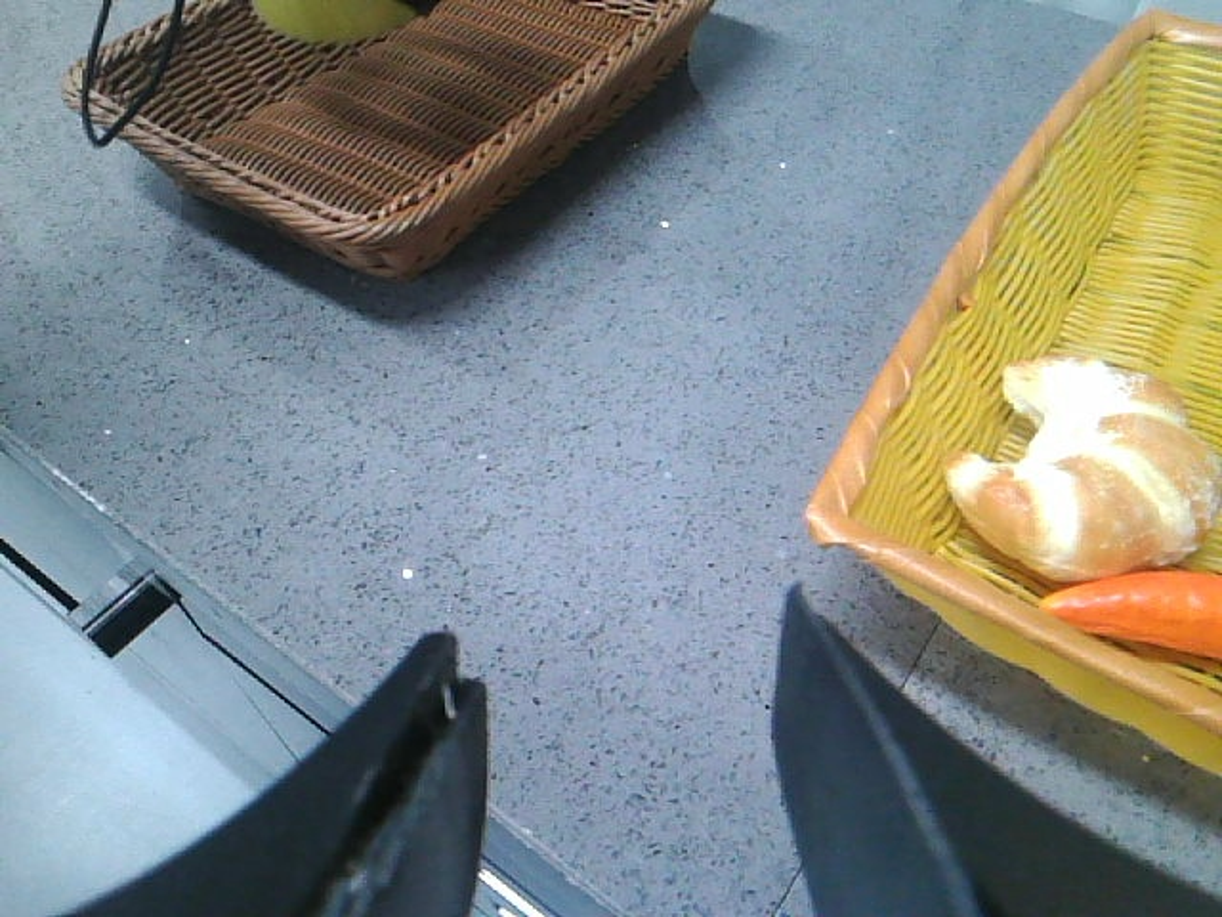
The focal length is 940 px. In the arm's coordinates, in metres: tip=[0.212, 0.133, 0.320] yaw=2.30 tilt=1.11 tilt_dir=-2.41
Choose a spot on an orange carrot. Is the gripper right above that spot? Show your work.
Orange carrot: at (1146, 608)
Where the gripper would land: below the picture
Gap right in the picture ≈ 0.164 m
Gap up in the picture ≈ 0.111 m
Picture right, in the arm's axes = (cos(yaw), sin(yaw)) = (cos(2.30), sin(2.30)) = (-0.666, 0.746)
Picture up, in the arm's axes = (-sin(yaw), cos(yaw)) = (-0.746, -0.666)
Move = gap right × picture right + gap up × picture up = 0.164 × (-0.666, 0.746) + 0.111 × (-0.746, -0.666) = (-0.192, 0.048) m
Target = tip + move = (0.212, 0.133) + (-0.192, 0.048) = (0.020, 0.181) m
Length of the move = √((-0.192)² + 0.048²) = 0.198 m
Lined up (within 0.02 m)? 0.198 ≥ 0.02, so no
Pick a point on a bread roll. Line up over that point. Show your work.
Bread roll: at (1089, 469)
Where the gripper would land: below the picture
Gap right in the picture ≈ 0.155 m
Gap up in the picture ≈ 0.152 m
Picture right, in the arm's axes = (cos(yaw), sin(yaw)) = (cos(2.30), sin(2.30)) = (-0.666, 0.746)
Picture up, in the arm's axes = (-sin(yaw), cos(yaw)) = (-0.746, -0.666)
Move = gap right × picture right + gap up × picture up = 0.155 × (-0.666, 0.746) + 0.152 × (-0.746, -0.666) = (-0.217, 0.014) m
Target = tip + move = (0.212, 0.133) + (-0.217, 0.014) = (-0.005, 0.147) m
Length of the move = √((-0.217)² + 0.014²) = 0.217 m
Already lined up (within 0.02 m)? 0.217 ≥ 0.02, so no
